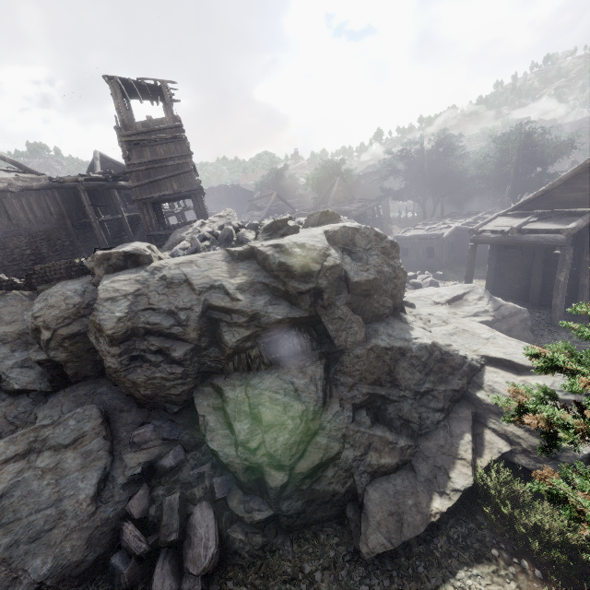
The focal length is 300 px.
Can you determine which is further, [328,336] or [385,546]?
[328,336]

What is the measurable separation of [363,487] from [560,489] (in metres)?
4.27

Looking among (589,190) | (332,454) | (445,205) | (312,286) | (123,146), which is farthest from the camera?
(445,205)

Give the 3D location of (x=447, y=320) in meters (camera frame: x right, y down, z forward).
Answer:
(6.73, 1.12, 13.02)

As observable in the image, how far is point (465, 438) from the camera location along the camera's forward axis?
26.1 ft

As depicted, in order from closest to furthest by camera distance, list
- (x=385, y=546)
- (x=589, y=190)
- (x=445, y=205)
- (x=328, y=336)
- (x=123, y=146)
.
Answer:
(x=385, y=546), (x=328, y=336), (x=589, y=190), (x=123, y=146), (x=445, y=205)

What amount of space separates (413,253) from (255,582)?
25042mm

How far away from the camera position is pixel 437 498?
691 centimetres

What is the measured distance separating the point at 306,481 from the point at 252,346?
12.4 ft

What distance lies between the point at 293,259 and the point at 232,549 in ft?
24.3

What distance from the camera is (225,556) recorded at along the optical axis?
6.84 metres

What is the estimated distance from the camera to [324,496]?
7266 mm

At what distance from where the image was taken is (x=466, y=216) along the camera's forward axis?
3052 cm

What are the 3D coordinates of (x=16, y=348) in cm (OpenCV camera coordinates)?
(-1063, 206, 1125)

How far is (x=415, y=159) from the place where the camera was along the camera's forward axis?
38469 millimetres

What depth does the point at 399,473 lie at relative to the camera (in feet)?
24.8

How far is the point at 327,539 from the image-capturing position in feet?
23.0

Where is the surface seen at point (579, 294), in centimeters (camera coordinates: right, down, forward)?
(1423, -2, 1476)

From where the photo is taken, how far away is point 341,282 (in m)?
9.38

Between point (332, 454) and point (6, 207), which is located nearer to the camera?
point (332, 454)

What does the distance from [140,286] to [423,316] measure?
11.7 metres

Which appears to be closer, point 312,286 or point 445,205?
point 312,286

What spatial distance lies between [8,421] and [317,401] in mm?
10577
